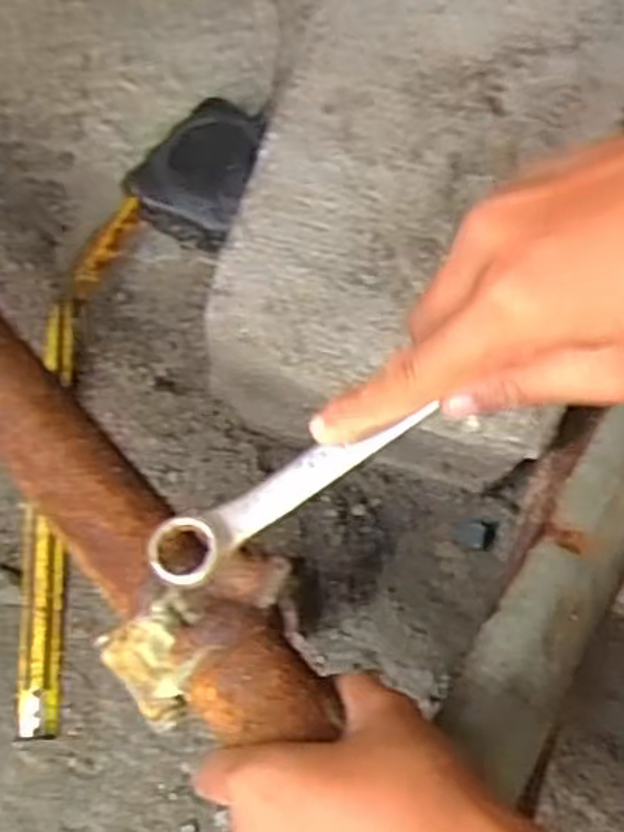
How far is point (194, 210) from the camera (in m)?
0.53
